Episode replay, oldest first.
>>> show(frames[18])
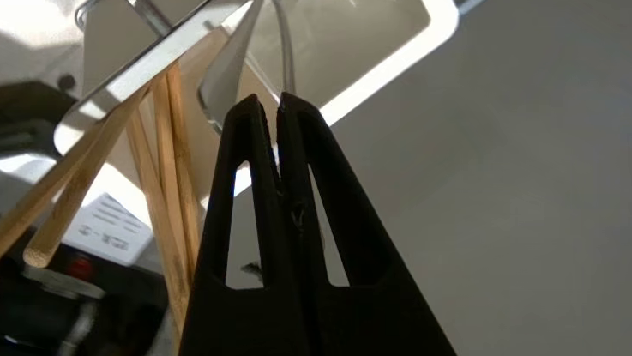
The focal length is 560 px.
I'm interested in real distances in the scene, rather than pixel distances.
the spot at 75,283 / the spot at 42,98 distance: 27.8 centimeters
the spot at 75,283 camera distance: 64.7 centimeters
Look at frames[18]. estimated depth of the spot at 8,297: 67.1 centimeters
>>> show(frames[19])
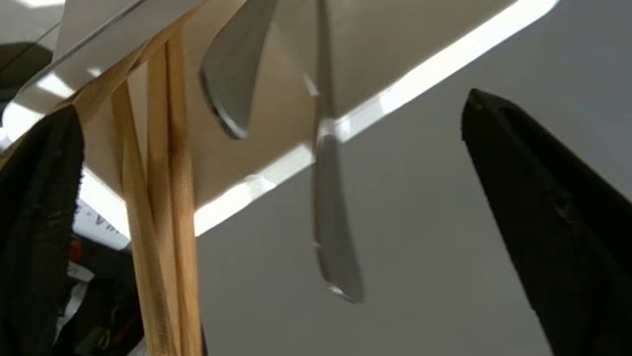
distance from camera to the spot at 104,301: 71.6 centimeters
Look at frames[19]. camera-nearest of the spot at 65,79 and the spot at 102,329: The spot at 65,79
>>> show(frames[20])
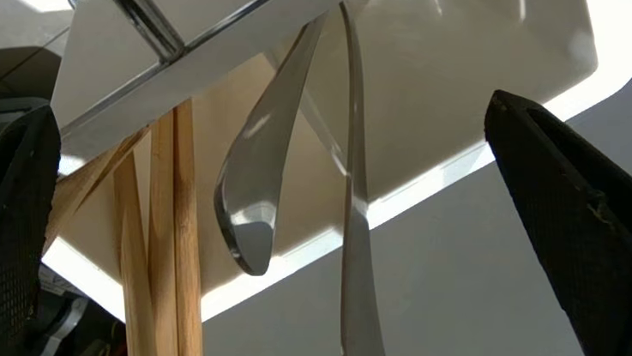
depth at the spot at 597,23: 14.9 centimeters
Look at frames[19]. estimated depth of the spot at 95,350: 75.1 centimeters
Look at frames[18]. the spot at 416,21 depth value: 23.5 centimeters
